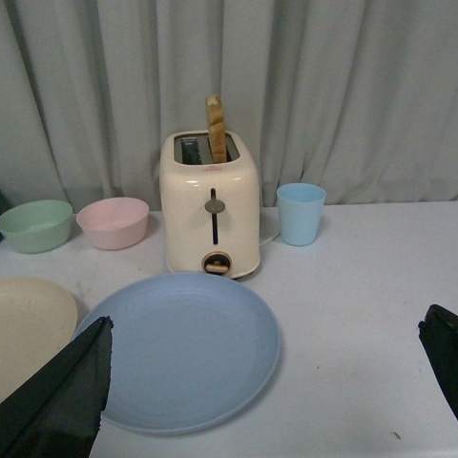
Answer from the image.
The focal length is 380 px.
[INFO] fingertips to the blue plate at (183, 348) (cm; count right and down and forward as positive): -5.1, 26.0, 23.3
